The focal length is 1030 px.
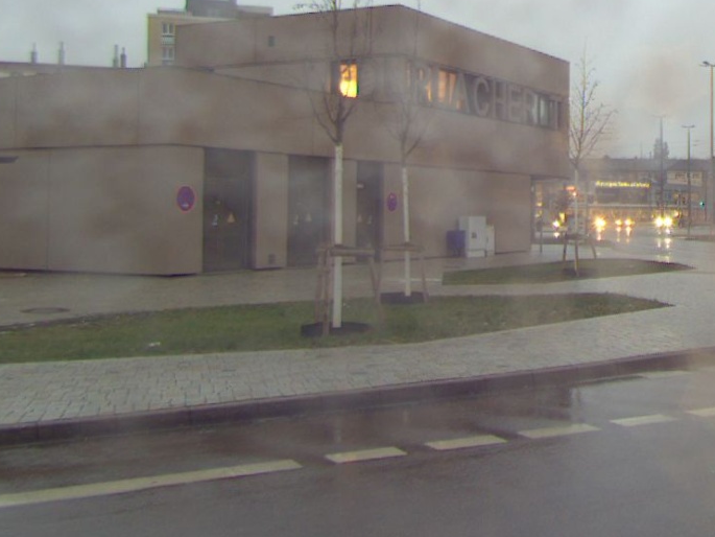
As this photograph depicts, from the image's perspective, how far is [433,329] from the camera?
41.6ft

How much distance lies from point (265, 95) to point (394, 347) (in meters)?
16.8

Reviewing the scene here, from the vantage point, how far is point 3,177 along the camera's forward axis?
27.1 m

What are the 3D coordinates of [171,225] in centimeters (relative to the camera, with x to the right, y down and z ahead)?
(-405, -96, 2419)

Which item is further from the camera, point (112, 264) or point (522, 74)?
point (522, 74)

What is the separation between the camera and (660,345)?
33.4ft

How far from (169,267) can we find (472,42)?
15280 mm

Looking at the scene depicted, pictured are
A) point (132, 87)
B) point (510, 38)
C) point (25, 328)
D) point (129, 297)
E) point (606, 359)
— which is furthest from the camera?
point (510, 38)

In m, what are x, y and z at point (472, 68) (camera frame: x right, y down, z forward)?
(3.97, -6.67, 35.47)

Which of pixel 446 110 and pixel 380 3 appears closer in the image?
pixel 380 3

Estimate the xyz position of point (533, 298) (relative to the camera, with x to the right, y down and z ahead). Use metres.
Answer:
(2.99, 0.51, 17.40)

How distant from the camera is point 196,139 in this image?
24.6 metres

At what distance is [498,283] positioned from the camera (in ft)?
69.1

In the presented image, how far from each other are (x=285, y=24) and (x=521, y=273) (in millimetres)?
13240

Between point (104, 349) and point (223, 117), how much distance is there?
14.1 m

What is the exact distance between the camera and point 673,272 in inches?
898

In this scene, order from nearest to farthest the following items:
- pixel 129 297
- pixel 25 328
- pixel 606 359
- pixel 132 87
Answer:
pixel 606 359 < pixel 25 328 < pixel 129 297 < pixel 132 87

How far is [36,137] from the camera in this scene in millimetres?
26355

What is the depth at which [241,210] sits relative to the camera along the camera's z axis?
26.5m

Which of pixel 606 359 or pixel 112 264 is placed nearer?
pixel 606 359

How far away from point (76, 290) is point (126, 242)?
4.19 meters

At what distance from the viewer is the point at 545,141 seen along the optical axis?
131 ft

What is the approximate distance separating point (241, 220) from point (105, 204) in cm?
322
